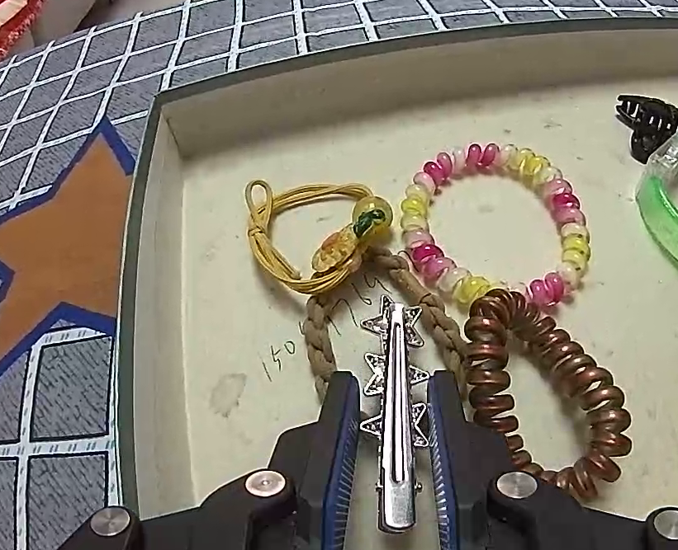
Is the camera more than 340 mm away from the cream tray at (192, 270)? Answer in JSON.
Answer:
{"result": false}
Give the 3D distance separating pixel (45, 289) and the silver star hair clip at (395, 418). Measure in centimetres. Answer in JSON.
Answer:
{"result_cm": 15.2}
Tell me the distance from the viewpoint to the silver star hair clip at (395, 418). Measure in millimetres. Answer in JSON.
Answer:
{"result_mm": 120}
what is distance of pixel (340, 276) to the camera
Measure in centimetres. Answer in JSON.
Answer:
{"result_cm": 14.9}
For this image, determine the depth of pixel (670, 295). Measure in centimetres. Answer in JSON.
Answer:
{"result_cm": 14.2}
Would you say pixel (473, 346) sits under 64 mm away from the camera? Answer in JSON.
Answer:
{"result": false}
